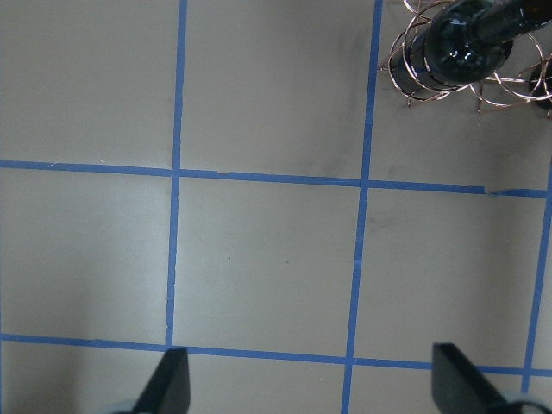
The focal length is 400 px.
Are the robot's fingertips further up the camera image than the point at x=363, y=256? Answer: no
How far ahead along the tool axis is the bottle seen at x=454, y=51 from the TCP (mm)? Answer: 186
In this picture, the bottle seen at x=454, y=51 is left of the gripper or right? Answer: right
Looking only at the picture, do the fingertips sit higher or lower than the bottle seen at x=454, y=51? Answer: lower
